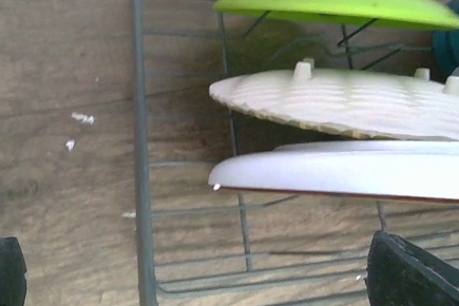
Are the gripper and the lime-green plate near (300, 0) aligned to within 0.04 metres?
no

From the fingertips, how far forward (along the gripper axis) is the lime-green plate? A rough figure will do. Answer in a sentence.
Looking down the gripper's axis, the fingertips are behind the lime-green plate by 0.14 metres.

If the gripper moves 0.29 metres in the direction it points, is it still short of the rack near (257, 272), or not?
no

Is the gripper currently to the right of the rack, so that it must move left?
no

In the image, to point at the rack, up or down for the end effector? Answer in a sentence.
For the jaws to point directly at the rack, the camera frame direction is down.

